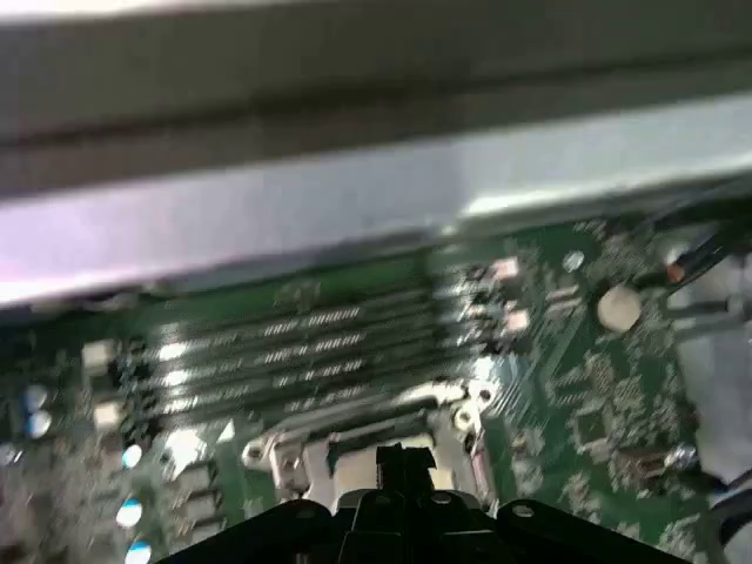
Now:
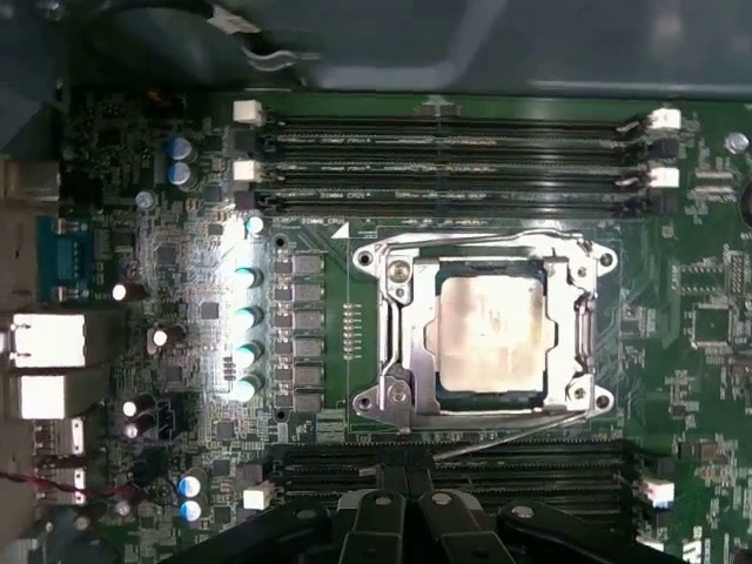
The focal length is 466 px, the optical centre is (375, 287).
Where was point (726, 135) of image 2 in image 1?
[564, 255]
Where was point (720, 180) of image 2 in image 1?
[568, 295]
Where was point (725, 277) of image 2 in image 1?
[592, 381]
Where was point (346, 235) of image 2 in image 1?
[231, 435]
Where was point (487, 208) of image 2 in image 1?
[363, 376]
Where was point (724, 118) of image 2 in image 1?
[557, 241]
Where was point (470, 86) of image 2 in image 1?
[322, 267]
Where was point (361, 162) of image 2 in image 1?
[231, 361]
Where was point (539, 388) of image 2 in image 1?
hidden
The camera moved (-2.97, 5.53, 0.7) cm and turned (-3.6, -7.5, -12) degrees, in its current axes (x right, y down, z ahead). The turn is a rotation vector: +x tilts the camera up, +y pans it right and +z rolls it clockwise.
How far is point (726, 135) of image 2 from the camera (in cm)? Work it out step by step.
In image 1: (564, 255)
Lens distortion: small
Corrected for the turn = (564, 255) rotated by (3.6, 7.5, 12) degrees = (646, 272)
Shift in y = 272 - 135 = 137 px
Pixels from centre = 272 - 287 = -15 px
Depth = (focal length × move down - pixels from centre × move ahead) / shift = (466 × 5.53 - (-15) × 0.7) / 137 = (2576.98 - (-10.5)) / 137 = 2587.48 / 137 = 18.9 cm
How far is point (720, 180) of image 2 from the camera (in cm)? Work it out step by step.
In image 1: (568, 295)
Lens distortion: small
Corrected for the turn = (568, 295) rotated by (3.6, 7.5, 12) degrees = (640, 315)
Shift in y = 315 - 180 = 135 px
Pixels from centre = 315 - 287 = 28 px
Depth = (focal length × move down - pixels from centre × move ahead) / shift = (466 × 5.53 - 28 × 0.7) / 135 = (2576.98 - 19.6) / 135 = 2557.38 / 135 = 18.9 cm
